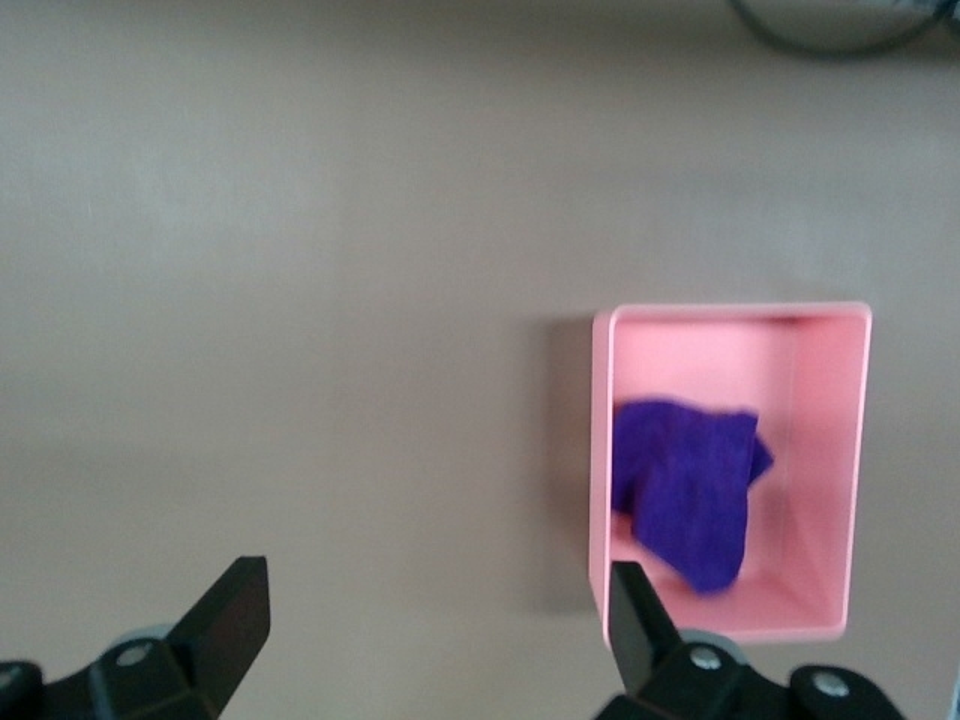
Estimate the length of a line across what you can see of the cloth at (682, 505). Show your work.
Physical size ≈ 17.5 cm
Endpoints: (673, 569), (698, 407)
Size in pixels = √((698 - 673)² + (569 - 407)²) = 164 px
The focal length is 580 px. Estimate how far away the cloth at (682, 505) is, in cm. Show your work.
Depth = focal length × physical size / size in pixels = 580 × 17.5 / 164 = 61.9 cm
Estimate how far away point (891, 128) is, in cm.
59.8
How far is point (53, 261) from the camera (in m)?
0.571
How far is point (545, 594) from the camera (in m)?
0.650
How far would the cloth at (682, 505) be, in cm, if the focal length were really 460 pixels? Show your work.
Depth = focal length × physical size / size in pixels = 460 × 17.5 / 164 = 49.1 cm
